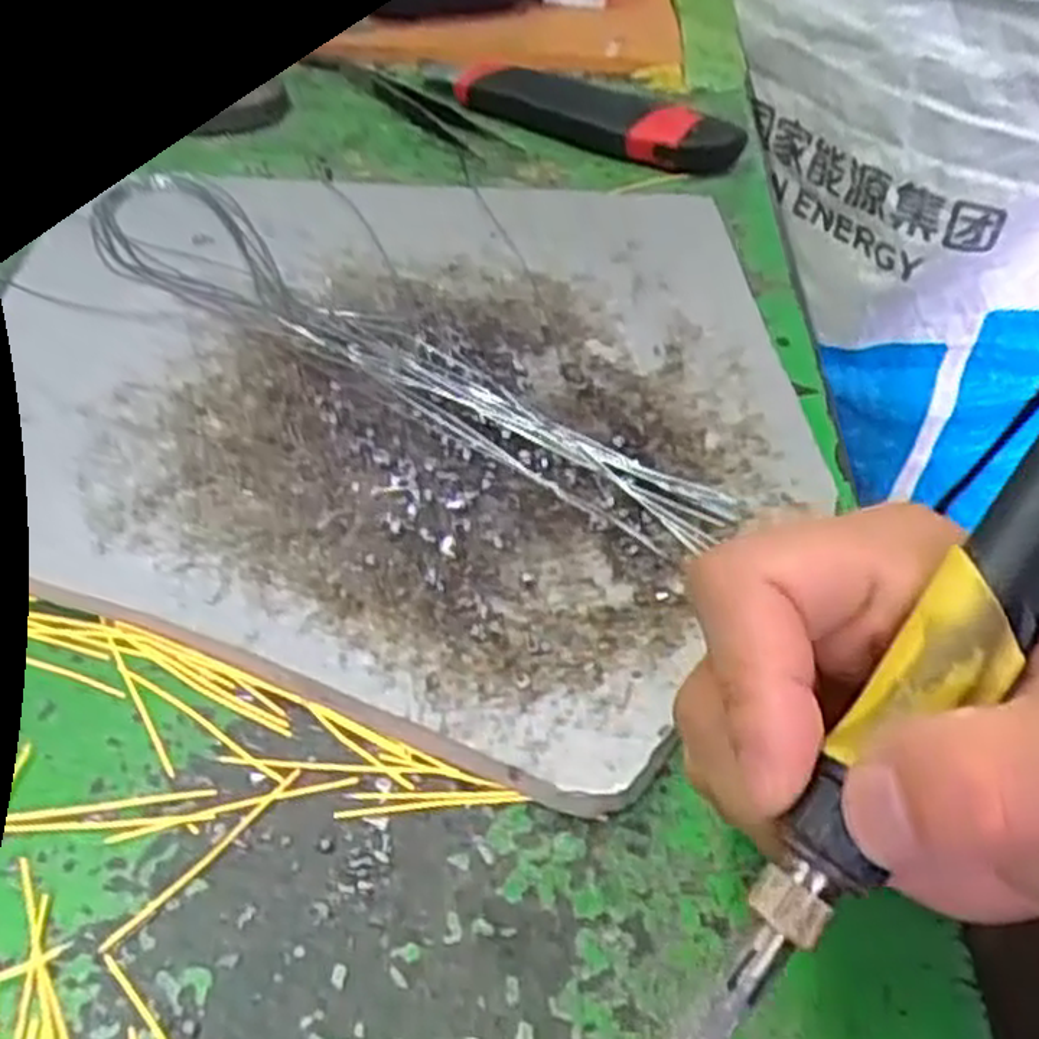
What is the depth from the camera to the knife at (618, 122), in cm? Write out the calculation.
Edge pixels: (457, 81), (741, 155)
True size across the view ≈ 13.5 cm
Size in pixels = √((741 − 457)² + (155 − 81)²) = 293 px
Focal length ≈ 1070 px
Depth = focal length × true size ÷ size in pixels = 1070 × 13.5 ÷ 293 = 49.3 cm
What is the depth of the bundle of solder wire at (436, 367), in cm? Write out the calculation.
Edge pixels: (103, 197), (733, 526)
True size across the view ≈ 22.8 cm
Size in pixels = √((733 − 103)² + (526 − 197)²) = 711 px
Depth = focal length × true size ÷ size in pixels = 1070 × 22.8 ÷ 711 = 34.3 cm
